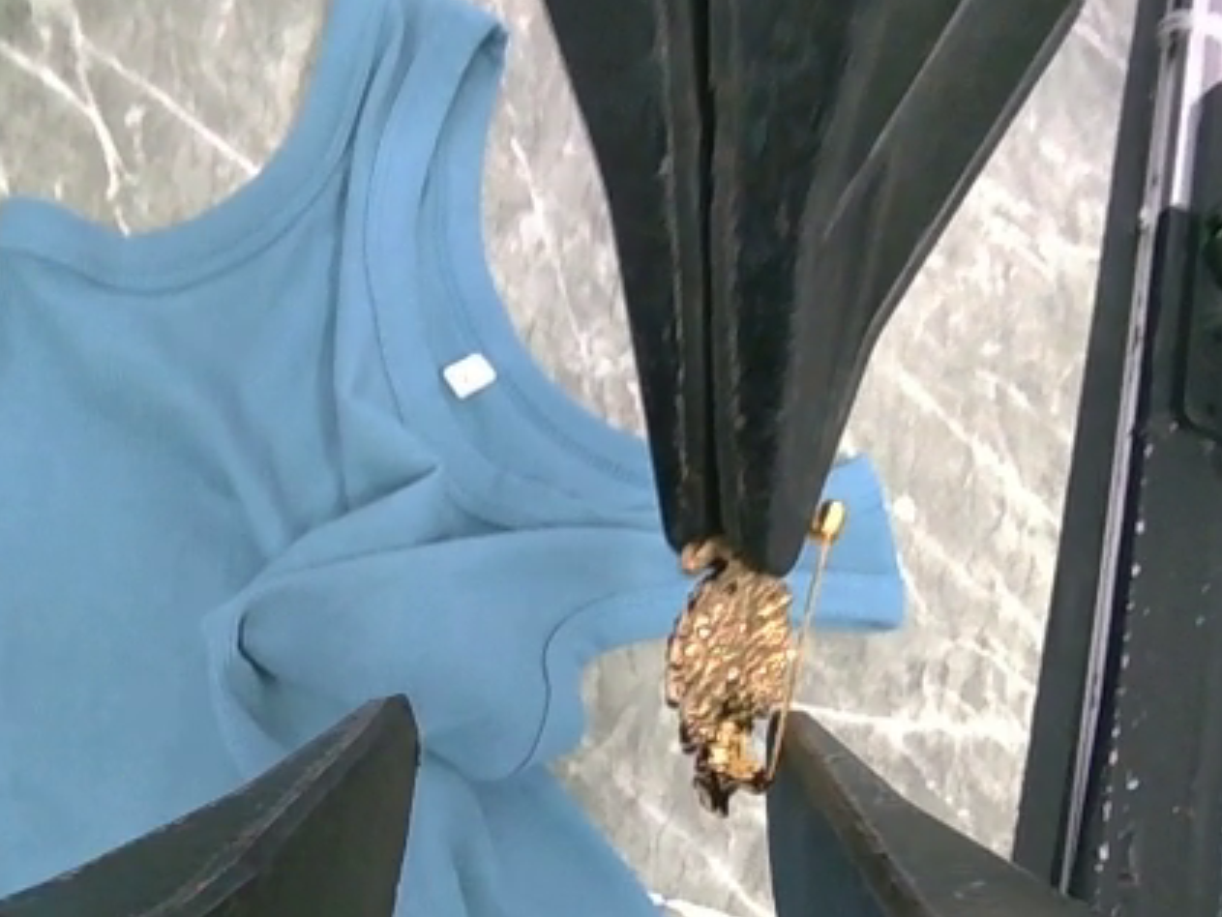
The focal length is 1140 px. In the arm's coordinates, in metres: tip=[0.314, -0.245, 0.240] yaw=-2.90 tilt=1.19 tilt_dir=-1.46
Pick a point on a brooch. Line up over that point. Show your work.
Brooch: at (730, 665)
Going straight down, the gripper lands at: (586, 734)
Offset right in the picture ≈ 0.007 m
Offset up in the picture ≈ 0.002 m
Picture right, in the arm's axes = (cos(yaw), sin(yaw)) = (cos(-2.90), sin(-2.90)) = (-0.971, -0.239)
Picture up, in the arm's axes = (-sin(yaw), cos(yaw)) = (0.239, -0.971)
Move = offset right × picture right + offset up × picture up = 0.007 × (-0.971, -0.239) + 0.002 × (0.239, -0.971) = (-0.006, -0.004) m
Goal = tip + move = (0.314, -0.245) + (-0.006, -0.004) = (0.308, -0.249) m
Distance to move = √((-0.006)² + (-0.004)²) = 0.007 m
Already lined up (within 0.02 m)? 0.007 < 0.02, so yes
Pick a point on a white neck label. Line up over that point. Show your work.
White neck label: at (471, 378)
Going straight down, the gripper lands at: (586, 734)
Offset right in the picture ≈ 0.012 m, after correcting for the viewing angle (in raw pixels, the point is left of the landing spot)
Offset up in the picture ≈ 0.161 m
Picture right, in the arm's axes = (cos(yaw), sin(yaw)) = (cos(-2.90), sin(-2.90)) = (-0.971, -0.239)
Picture up, in the arm's axes = (-sin(yaw), cos(yaw)) = (0.239, -0.971)
Move = offset right × picture right + offset up × picture up = 0.012 × (-0.971, -0.239) + 0.161 × (0.239, -0.971) = (0.027, -0.159) m
Goal = tip + move = (0.314, -0.245) + (0.027, -0.159) = (0.341, -0.404) m
Distance to move = √(0.027² + (-0.159)²) = 0.161 m
Already lined up (within 0.02 m)? 0.161 ≥ 0.02, so no
